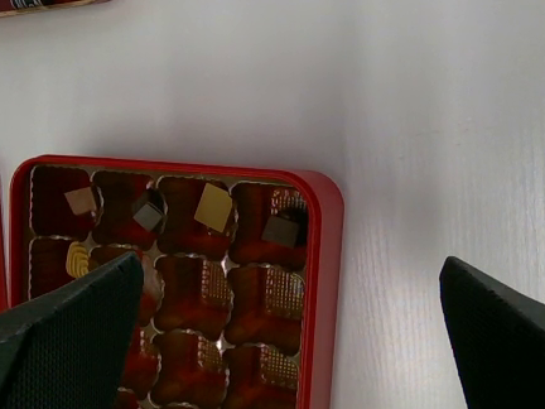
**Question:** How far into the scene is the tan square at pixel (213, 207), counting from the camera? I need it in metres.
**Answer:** Roughly 0.287 m from the viewpoint.

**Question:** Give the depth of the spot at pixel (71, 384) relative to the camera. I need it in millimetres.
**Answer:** Its depth is about 106 mm.

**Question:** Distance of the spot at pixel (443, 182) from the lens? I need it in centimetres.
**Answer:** That's 26.1 cm.

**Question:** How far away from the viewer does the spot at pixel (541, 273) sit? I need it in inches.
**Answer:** Roughly 9.7 in from the viewpoint.

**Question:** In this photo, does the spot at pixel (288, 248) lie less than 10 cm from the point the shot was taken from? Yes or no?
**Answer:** no

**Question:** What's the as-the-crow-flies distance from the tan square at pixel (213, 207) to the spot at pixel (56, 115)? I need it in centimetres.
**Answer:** approx 14.4 cm

